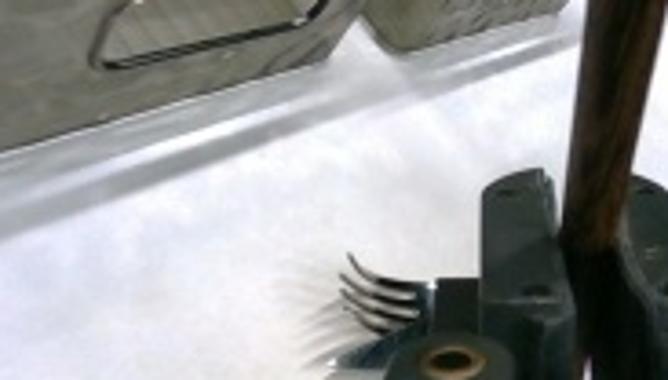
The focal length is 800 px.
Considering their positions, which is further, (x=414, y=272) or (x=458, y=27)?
(x=458, y=27)

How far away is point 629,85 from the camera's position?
0.07 m

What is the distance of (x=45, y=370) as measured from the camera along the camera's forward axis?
0.700ft

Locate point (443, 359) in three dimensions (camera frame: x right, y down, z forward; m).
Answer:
(0.010, 0.016, 0.072)

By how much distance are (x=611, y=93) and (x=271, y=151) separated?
220mm

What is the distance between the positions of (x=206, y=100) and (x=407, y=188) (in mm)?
79

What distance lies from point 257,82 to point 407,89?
6.9 centimetres

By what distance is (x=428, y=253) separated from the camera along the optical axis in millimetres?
291

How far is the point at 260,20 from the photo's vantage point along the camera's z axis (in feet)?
1.02

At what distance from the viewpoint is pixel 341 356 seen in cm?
25.0

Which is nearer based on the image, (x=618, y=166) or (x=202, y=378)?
(x=618, y=166)

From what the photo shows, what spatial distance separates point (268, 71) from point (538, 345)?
23.4 cm

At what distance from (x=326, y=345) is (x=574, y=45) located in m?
0.25

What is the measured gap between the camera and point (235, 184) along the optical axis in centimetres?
27.1

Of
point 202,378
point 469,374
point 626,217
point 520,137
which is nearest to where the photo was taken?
point 469,374

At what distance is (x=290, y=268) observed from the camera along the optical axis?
0.859 feet

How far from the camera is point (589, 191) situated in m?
0.08

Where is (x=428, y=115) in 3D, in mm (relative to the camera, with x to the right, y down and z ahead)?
(41, -32, 335)

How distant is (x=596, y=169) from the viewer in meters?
0.08

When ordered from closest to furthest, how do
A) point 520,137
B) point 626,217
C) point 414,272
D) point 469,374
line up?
1. point 469,374
2. point 626,217
3. point 414,272
4. point 520,137

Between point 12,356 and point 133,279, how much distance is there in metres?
0.04

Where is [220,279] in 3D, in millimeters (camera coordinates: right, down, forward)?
(-32, 27, 249)

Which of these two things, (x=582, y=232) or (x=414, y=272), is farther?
(x=414, y=272)
